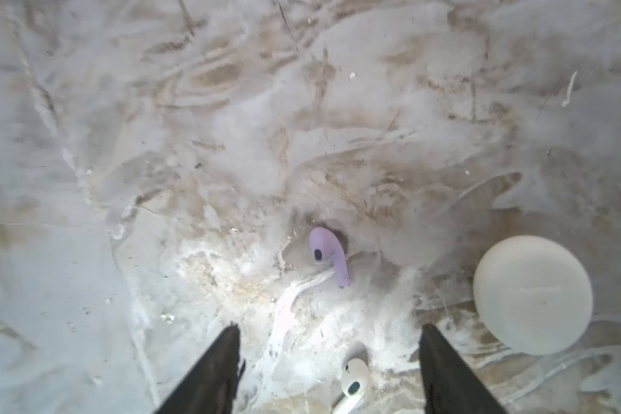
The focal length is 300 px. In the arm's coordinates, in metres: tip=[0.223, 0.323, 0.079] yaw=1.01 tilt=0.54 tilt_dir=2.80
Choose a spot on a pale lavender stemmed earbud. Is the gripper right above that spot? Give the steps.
Pale lavender stemmed earbud: at (328, 254)
Spot straight below the gripper: (341, 282)
Error right in the picture: about -0.008 m
Error up in the picture: about 0.014 m
Picture right, in the arm's axes = (cos(yaw), sin(yaw)) = (cos(1.01), sin(1.01)) = (0.532, 0.847)
Picture up, in the arm's axes = (-sin(yaw), cos(yaw)) = (-0.847, 0.532)
Move = error right * picture right + error up * picture up = -0.008 * (0.532, 0.847) + 0.014 * (-0.847, 0.532) = (-0.016, 0.001) m
New position = tip + move = (0.223, 0.323) + (-0.016, 0.001) = (0.207, 0.324) m
Distance to move = sqrt((-0.016)^2 + 0.001^2) = 0.016 m
Lined up (within 0.02 m)? 0.016 < 0.02, so yes
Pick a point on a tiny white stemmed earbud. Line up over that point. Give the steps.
Tiny white stemmed earbud: at (350, 387)
Spot straight below the gripper: (341, 282)
Error right in the picture: about 0.005 m
Error up in the picture: about -0.042 m
Picture right, in the arm's axes = (cos(yaw), sin(yaw)) = (cos(1.01), sin(1.01)) = (0.532, 0.847)
Picture up, in the arm's axes = (-sin(yaw), cos(yaw)) = (-0.847, 0.532)
Move = error right * picture right + error up * picture up = 0.005 * (0.532, 0.847) + (-0.042) * (-0.847, 0.532) = (0.038, -0.018) m
New position = tip + move = (0.223, 0.323) + (0.038, -0.018) = (0.261, 0.305) m
Distance to move = sqrt(0.038^2 + (-0.018)^2) = 0.042 m
Already lined up (within 0.02 m)? 0.042 >= 0.02, so no
